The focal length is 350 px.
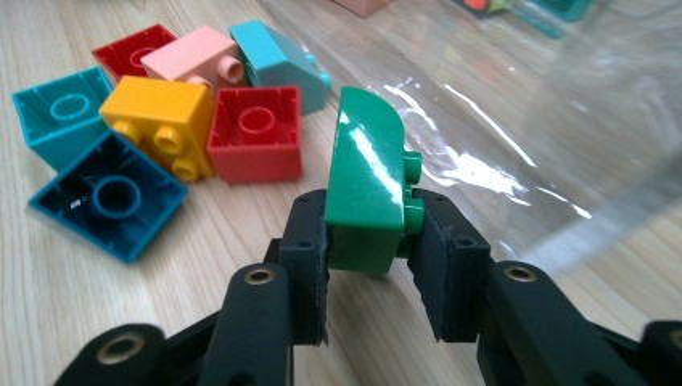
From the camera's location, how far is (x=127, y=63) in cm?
15.2

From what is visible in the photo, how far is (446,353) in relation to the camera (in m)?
0.106

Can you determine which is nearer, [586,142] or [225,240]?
[225,240]

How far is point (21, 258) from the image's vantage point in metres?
0.120

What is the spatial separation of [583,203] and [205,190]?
14.8cm

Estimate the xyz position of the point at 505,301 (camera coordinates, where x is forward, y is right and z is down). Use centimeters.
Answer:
(6.1, 2.9, 1.9)

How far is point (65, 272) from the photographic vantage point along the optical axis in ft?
0.385

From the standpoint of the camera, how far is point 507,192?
13.9cm

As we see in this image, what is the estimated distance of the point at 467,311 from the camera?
7.5cm

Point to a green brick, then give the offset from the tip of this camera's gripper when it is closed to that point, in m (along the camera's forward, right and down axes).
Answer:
(367, 188), offset (-0.026, -0.002, -0.008)

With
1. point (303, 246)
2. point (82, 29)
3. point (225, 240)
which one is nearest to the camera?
point (303, 246)

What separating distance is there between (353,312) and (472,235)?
53 millimetres

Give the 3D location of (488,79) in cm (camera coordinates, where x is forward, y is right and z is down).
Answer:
(17.7, 7.5, -5.8)

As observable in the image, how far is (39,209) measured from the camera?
3.86 inches

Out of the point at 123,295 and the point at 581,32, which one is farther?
the point at 581,32

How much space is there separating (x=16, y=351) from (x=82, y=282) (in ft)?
0.077

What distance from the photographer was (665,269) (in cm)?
12.3

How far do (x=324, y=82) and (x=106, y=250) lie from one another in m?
0.102
